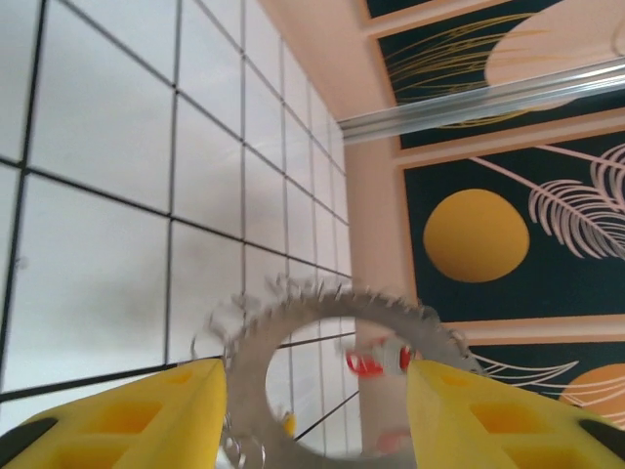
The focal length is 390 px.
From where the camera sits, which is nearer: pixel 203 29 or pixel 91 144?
pixel 91 144

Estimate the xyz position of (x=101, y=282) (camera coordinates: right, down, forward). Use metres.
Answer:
(-0.114, 0.025, 0.209)

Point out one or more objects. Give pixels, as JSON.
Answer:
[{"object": "blurred keyring", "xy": [245, 353]}, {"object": "red key", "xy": [376, 361]}]

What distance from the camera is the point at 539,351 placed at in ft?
2.124

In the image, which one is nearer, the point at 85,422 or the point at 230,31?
the point at 85,422

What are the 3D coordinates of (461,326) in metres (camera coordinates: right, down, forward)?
(0.274, 0.164, 0.698)

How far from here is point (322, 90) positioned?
0.679 meters

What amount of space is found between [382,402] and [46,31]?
2.305 ft

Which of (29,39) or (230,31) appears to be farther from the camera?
(230,31)

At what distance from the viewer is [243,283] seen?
1.150ft

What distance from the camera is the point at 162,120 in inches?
10.69

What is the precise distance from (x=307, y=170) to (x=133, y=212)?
341 millimetres

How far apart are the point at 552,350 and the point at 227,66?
2.163 feet

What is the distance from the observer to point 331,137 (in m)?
0.701

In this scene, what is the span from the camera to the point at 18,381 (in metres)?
0.164

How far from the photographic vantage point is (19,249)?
0.559ft

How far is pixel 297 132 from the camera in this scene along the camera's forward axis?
0.533 m

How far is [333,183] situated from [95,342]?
0.525 m
